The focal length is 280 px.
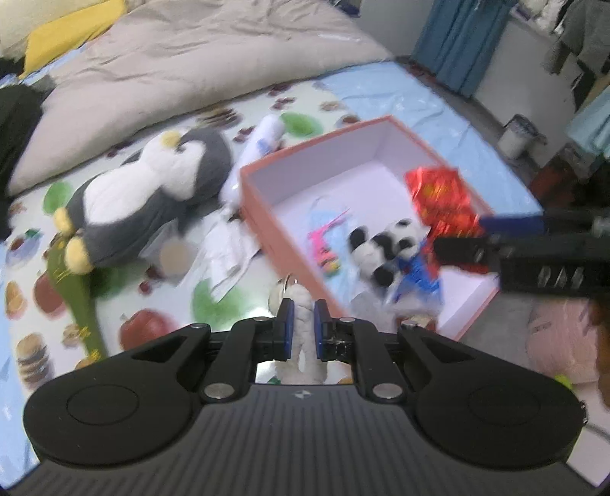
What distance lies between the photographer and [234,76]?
573 mm

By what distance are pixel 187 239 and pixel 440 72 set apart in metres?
2.382

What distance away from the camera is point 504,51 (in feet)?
4.649

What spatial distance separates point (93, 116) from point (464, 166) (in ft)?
2.949

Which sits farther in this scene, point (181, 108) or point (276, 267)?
point (181, 108)

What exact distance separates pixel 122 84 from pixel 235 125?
1.153 ft

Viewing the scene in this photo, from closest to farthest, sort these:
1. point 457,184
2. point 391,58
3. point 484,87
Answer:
point 457,184
point 391,58
point 484,87

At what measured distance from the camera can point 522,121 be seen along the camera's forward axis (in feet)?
4.858

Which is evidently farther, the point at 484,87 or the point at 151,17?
the point at 484,87

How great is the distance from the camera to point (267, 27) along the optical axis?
73.8 cm

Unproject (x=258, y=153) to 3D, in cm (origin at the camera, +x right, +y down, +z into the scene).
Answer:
(-8.1, -15.2, 48.1)

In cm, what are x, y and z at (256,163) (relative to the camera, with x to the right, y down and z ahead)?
(-6.7, -10.6, 38.1)

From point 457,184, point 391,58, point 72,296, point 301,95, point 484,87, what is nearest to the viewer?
point 457,184

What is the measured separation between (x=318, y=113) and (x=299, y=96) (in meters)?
0.083

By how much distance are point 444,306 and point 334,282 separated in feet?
0.632

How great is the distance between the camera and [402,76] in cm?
81.3

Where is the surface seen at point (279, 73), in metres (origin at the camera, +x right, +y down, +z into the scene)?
(-0.064, -0.419, 0.633)

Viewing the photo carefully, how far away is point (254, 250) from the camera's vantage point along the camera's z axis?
44.1 centimetres

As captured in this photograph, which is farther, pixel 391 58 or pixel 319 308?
pixel 391 58

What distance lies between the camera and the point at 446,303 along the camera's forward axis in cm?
42.9

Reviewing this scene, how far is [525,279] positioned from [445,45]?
246.3cm

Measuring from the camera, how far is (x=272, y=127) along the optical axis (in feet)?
1.695

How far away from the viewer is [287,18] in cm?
85.6
